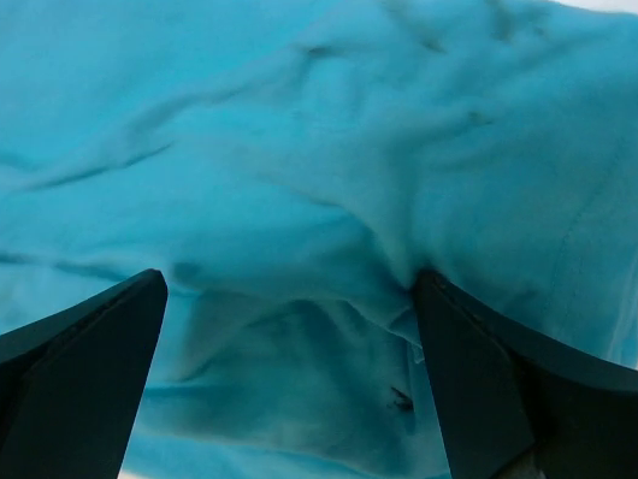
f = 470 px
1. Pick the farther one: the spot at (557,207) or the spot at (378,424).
the spot at (378,424)
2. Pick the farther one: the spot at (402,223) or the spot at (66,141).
the spot at (66,141)
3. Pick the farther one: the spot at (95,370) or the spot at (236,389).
the spot at (236,389)
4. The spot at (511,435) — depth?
about 8.3 cm
